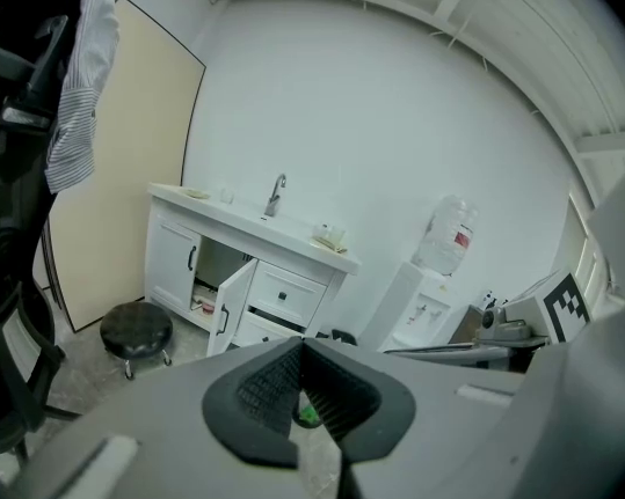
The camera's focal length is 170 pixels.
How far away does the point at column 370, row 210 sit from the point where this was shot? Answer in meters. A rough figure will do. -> 1.05m
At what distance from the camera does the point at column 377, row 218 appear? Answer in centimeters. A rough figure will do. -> 105cm
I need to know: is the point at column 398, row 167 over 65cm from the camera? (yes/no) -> Yes
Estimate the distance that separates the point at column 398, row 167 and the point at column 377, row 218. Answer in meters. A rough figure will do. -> 0.35m
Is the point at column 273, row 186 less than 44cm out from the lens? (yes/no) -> No
